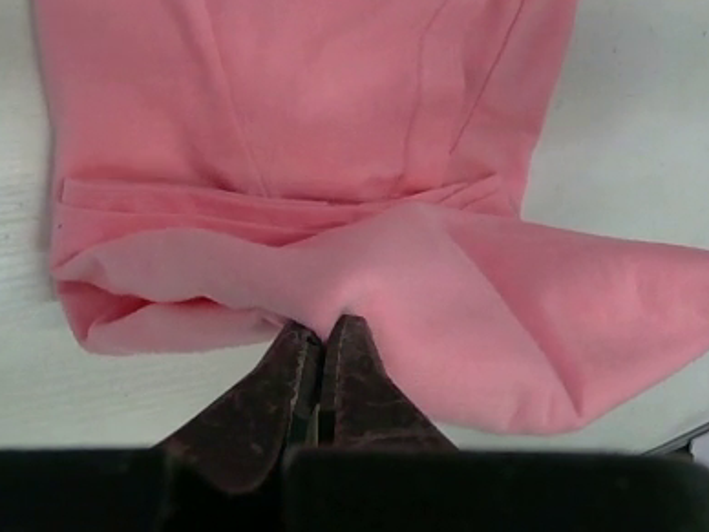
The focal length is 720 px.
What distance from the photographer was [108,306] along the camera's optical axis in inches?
9.94

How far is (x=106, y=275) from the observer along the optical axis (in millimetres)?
236

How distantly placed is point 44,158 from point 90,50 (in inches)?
1.59

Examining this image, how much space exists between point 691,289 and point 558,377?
67mm

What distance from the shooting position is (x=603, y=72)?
0.390m

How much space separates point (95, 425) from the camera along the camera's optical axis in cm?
29.6

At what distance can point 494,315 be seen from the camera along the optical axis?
0.639 ft

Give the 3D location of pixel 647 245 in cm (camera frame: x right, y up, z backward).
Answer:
(10.2, 0.7, -24.8)

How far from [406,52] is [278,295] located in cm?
19.0

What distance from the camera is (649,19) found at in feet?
1.299

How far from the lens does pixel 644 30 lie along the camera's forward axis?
0.396 meters

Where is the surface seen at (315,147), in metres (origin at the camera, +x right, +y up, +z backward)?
(-0.016, 0.049, -0.296)

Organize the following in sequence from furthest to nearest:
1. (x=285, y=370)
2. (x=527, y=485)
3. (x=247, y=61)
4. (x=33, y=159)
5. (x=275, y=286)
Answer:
(x=247, y=61) > (x=33, y=159) > (x=275, y=286) > (x=285, y=370) > (x=527, y=485)

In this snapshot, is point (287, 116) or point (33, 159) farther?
point (287, 116)

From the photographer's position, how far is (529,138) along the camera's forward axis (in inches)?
14.41

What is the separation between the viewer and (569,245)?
24.1cm

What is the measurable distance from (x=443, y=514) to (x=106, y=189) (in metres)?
0.237

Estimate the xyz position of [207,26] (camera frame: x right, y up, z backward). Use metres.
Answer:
(-0.053, 0.087, -0.258)

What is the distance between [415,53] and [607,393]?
0.169m

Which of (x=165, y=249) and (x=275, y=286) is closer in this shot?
(x=275, y=286)

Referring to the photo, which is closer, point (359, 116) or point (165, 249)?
point (165, 249)

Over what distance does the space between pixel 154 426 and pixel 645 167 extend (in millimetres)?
326

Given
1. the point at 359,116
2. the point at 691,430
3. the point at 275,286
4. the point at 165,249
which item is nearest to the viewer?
the point at 275,286
